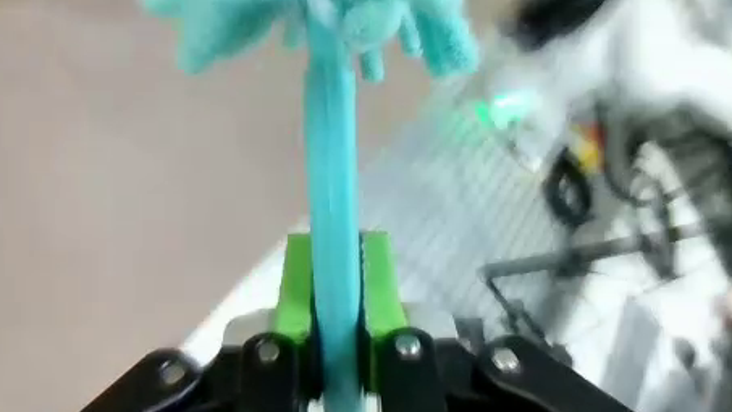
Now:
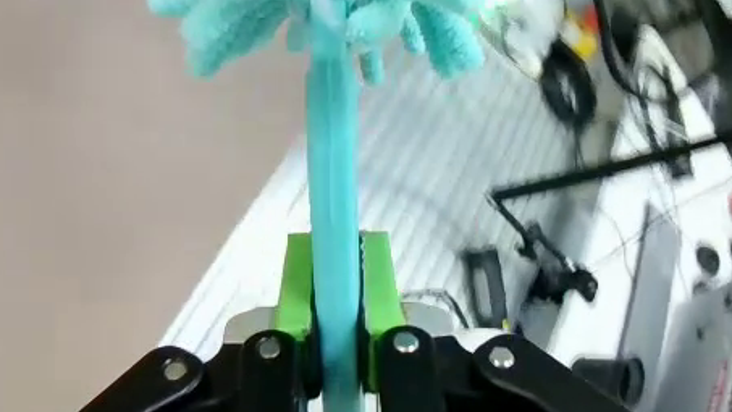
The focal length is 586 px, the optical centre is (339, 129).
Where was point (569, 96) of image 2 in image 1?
[565, 193]
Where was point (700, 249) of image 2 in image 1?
[678, 342]
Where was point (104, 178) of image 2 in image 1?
[156, 206]
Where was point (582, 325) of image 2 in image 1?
hidden
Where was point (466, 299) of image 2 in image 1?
hidden
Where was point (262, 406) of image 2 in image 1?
on the gripper
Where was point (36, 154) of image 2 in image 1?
[103, 177]
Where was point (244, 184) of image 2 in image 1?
[271, 229]
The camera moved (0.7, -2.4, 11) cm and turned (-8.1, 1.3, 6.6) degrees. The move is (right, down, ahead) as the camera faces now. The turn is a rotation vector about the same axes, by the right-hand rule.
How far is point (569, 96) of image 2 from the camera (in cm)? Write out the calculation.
Match in image 1: (565, 193)
Lens distortion: too large to triangulate
Depth by eye ≈ 110.4 cm
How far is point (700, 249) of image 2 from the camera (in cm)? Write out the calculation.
Match in image 1: (678, 342)
Lens distortion: too large to triangulate
Depth by eye ≈ 110.7 cm
